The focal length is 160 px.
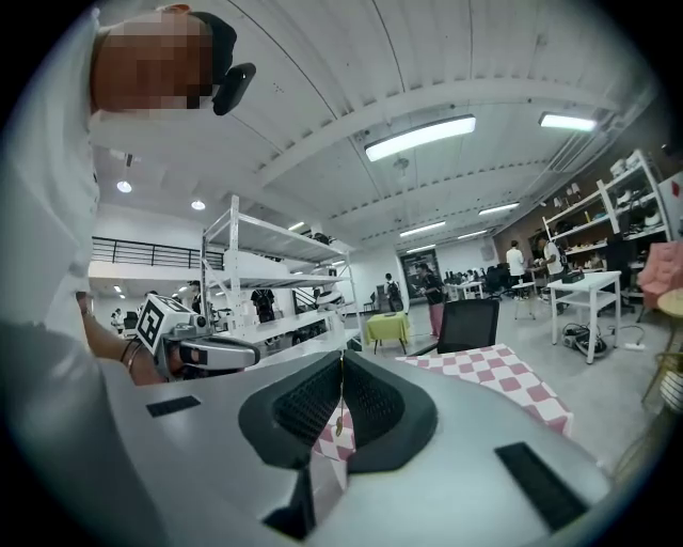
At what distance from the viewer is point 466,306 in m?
1.027

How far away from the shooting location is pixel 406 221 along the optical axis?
430.6 cm

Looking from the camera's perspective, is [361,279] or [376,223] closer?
[376,223]

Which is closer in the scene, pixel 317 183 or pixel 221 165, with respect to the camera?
pixel 221 165

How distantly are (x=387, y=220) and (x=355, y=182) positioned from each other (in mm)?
1953

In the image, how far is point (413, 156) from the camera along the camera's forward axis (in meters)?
1.934

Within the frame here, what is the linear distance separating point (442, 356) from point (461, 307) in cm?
53.5

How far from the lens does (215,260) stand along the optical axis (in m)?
6.154

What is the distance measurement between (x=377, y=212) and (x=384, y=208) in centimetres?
17.9

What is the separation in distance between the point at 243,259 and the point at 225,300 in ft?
8.793

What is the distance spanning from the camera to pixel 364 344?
257.9 centimetres

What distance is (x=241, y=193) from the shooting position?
5.944 ft

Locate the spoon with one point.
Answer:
[338,424]

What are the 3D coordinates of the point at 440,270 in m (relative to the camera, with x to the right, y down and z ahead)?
(3.517, -0.033, 5.295)

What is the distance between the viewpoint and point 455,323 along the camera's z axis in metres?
1.075

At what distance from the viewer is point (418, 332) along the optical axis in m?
3.318

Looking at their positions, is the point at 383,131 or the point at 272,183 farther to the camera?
the point at 272,183

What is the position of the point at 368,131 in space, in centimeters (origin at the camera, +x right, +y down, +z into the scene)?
(29.8, -159.0, 148.6)
